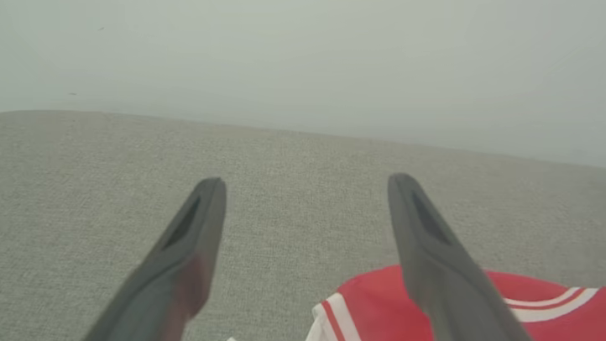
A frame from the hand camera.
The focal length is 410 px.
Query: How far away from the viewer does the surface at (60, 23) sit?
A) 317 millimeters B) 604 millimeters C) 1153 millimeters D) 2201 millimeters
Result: B
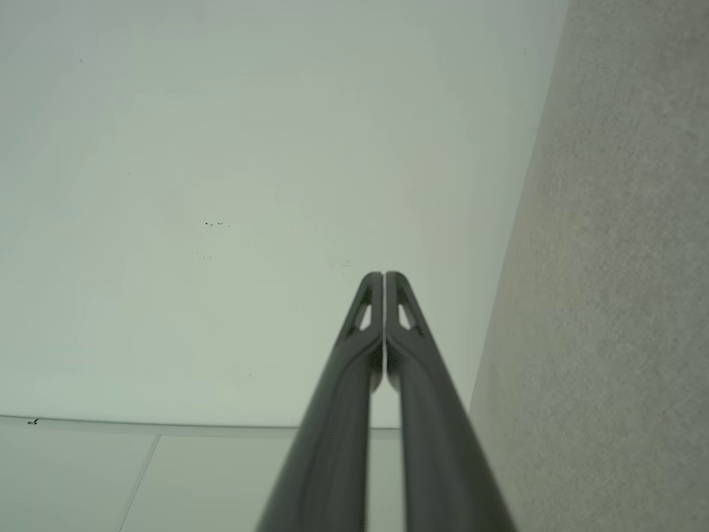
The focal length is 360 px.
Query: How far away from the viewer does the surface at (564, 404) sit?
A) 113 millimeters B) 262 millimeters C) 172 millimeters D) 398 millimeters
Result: B
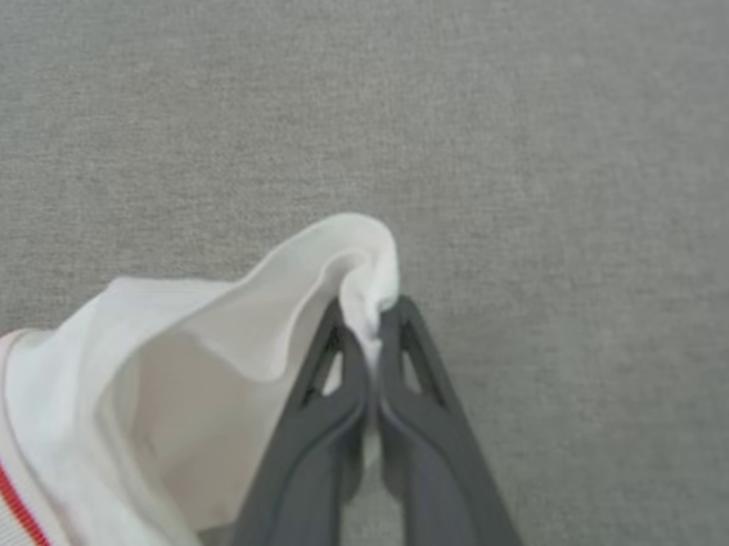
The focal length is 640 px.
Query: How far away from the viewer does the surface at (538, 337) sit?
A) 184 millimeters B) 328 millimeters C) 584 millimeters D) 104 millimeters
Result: A
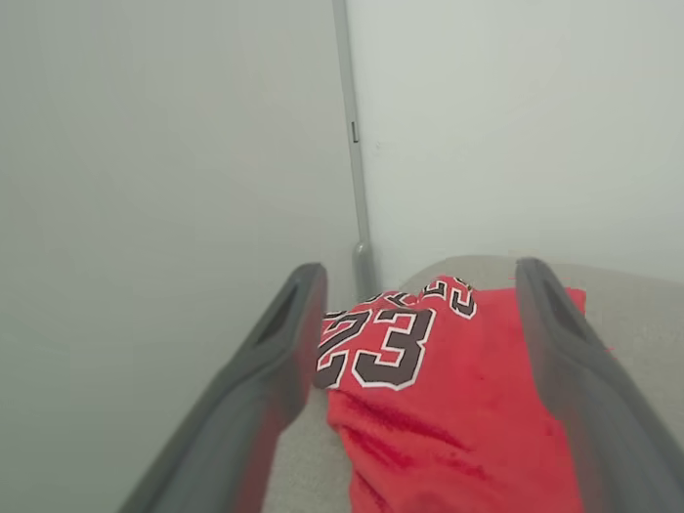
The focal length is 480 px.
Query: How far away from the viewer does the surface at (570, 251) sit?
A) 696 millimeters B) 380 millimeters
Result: A
